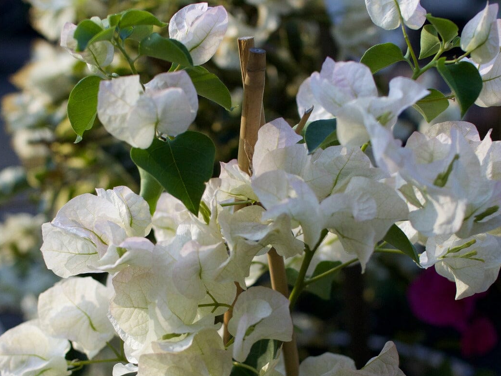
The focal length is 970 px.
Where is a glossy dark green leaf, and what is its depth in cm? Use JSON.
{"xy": [179, 165], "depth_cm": 40.7}
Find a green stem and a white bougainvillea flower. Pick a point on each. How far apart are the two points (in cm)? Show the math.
Green stem: pixel (304, 270), depth: about 43.9 cm
White bougainvillea flower: pixel (93, 231), depth: about 42.2 cm
Gap across the image: about 9.4 cm
Depth gap = 43.9 - 42.2 = 1.7 cm
Distance = sqrt(gap across the image^2 + depth gap^2) = sqrt(9.4^2 + 1.7^2) = 9.6 cm
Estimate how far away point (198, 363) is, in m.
0.402
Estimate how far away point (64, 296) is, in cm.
47.7
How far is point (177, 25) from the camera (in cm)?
42.4
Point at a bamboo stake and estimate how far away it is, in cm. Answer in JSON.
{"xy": [249, 122], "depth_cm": 43.8}
